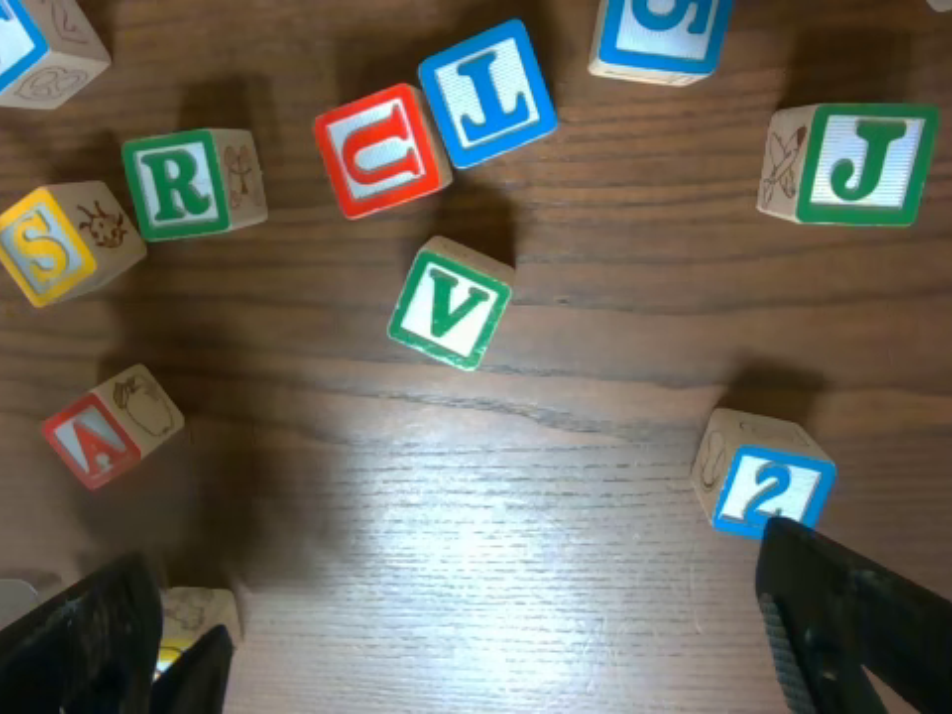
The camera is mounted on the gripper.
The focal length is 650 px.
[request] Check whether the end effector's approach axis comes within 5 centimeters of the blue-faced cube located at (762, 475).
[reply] no
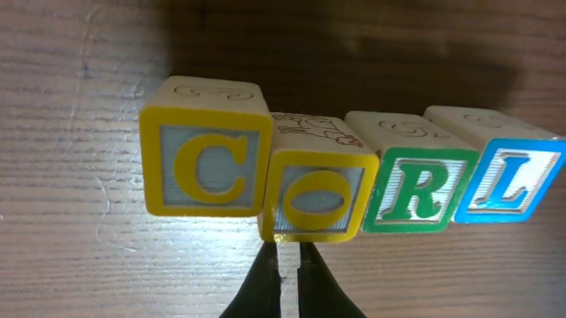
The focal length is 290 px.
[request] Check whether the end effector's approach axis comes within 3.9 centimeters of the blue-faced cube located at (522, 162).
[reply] no
